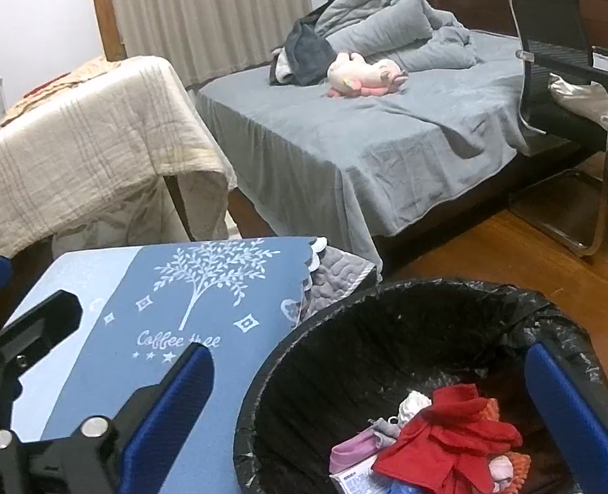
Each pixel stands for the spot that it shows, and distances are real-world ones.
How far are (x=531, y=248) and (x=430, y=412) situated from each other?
3.380 feet

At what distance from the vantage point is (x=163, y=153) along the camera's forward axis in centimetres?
85.4

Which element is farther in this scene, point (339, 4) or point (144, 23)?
point (144, 23)

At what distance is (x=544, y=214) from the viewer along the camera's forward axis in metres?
1.266

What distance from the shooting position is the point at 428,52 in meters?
1.515

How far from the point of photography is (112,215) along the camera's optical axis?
6.851 ft

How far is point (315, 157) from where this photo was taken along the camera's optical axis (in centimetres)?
103.6

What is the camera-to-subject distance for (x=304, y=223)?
134.0 centimetres

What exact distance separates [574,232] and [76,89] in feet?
5.207

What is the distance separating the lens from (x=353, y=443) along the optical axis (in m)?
0.397

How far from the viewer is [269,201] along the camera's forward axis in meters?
1.638

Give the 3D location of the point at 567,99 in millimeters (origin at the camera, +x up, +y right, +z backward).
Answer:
(489, 849, -993)

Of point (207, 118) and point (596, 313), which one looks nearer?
point (596, 313)

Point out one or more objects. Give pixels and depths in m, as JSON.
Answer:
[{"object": "small white carton", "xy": [357, 488], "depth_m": 0.373}, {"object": "red cloth", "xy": [451, 447], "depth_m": 0.343}, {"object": "blue-clothed table", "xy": [167, 315], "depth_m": 0.522}, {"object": "black liner", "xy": [344, 308], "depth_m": 0.437}]

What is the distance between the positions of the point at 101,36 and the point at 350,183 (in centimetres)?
239.1

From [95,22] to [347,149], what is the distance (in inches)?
92.83

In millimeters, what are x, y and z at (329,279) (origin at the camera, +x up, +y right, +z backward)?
(-51, 41, -614)

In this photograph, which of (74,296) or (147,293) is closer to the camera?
(74,296)
